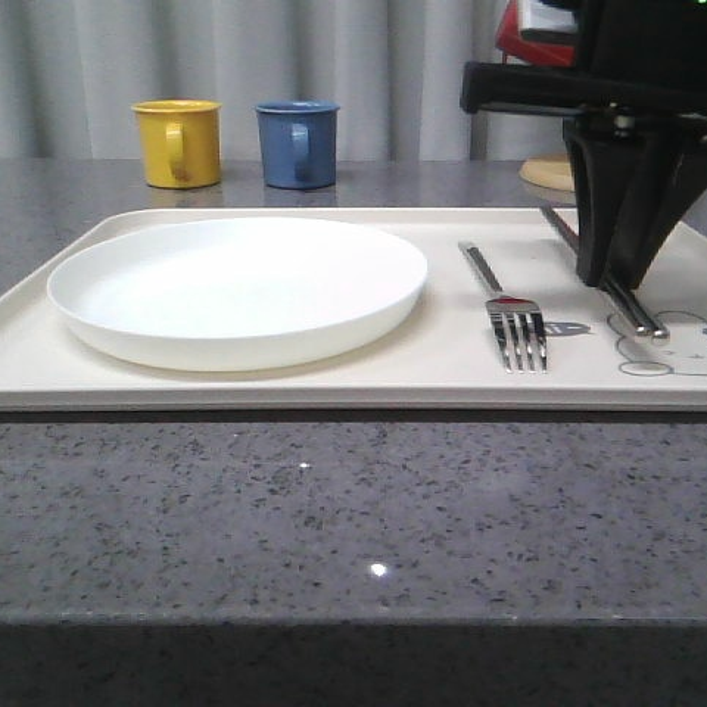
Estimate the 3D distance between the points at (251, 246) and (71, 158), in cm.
50.5
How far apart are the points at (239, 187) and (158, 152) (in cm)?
16.3
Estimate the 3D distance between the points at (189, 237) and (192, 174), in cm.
22.0
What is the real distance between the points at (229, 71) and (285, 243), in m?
0.37
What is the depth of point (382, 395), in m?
0.26
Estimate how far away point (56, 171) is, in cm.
84.6
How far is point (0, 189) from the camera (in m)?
0.78
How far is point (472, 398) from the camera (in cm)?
26.1
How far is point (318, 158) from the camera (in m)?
0.63
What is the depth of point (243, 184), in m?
0.78
